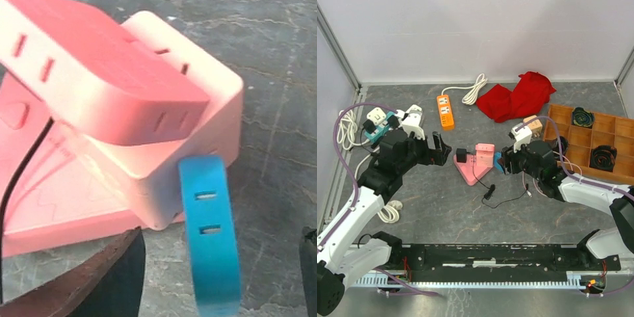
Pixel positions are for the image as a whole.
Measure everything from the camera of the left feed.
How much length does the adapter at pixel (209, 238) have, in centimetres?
5.8cm
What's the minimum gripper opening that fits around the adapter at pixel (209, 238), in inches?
0.6in
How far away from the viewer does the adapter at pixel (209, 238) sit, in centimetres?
15.1cm
